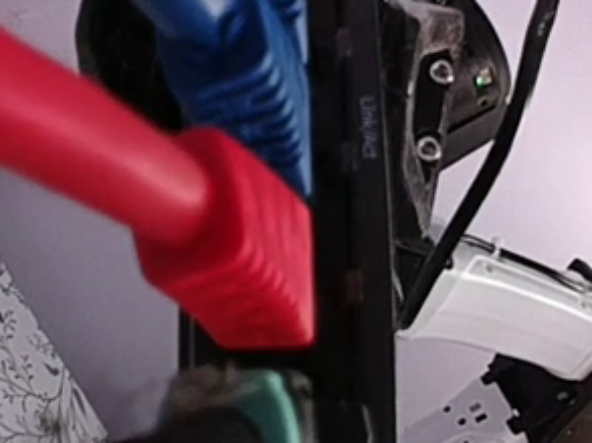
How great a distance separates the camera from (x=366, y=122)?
93 mm

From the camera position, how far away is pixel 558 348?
414mm

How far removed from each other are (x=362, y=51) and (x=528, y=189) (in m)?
0.659

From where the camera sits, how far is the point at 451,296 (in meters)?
0.353

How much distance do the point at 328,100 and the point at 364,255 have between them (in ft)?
0.073

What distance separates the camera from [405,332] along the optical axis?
35.2 cm

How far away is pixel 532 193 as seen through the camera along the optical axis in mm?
713

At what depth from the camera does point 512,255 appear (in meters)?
0.392

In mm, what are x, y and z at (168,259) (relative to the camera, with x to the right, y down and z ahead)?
(-11, 3, 60)

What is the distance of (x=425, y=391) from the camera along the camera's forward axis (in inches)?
29.64

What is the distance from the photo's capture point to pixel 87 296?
0.673 m

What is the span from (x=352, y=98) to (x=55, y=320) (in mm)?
641

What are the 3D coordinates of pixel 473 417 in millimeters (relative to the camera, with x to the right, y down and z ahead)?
(130, 141, 476)

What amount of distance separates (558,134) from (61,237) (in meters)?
0.526

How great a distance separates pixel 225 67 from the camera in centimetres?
6.8

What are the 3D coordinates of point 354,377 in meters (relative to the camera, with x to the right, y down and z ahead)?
(0.007, 0.019, 0.081)
